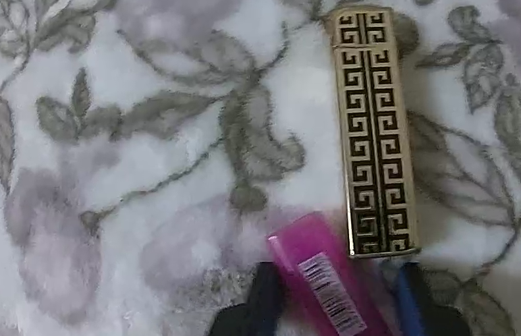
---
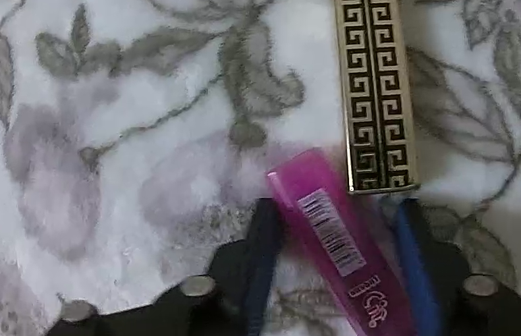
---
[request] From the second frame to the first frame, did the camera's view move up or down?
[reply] Up
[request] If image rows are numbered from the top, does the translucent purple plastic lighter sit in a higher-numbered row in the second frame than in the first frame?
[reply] No
